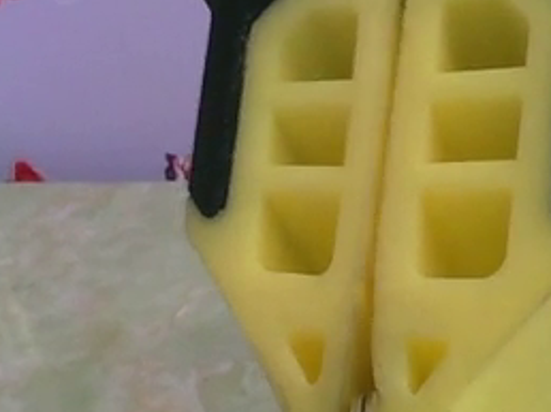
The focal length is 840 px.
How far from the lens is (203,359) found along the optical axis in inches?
19.61

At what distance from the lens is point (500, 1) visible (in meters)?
0.095

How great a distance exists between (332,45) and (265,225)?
25 mm

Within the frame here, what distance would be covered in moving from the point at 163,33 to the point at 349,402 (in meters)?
0.711

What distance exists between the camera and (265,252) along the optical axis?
101mm

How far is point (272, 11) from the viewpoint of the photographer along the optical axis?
0.360ft

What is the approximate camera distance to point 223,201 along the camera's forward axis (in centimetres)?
10.4

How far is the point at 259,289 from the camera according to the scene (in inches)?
3.87

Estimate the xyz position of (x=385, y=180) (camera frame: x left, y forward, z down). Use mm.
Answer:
(-13, 96, -3)

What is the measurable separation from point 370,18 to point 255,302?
0.121ft

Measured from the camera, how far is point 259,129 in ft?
0.343

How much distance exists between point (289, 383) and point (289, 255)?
0.018 metres

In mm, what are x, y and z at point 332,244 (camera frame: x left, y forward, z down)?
(-7, 103, 5)

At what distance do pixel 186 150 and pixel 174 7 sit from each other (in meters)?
0.134

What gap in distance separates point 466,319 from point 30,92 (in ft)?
2.663

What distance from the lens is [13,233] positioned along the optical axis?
71.4 cm

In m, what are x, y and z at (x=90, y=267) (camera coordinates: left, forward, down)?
(0.134, 0.633, 0.046)

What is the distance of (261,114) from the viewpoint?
105 mm
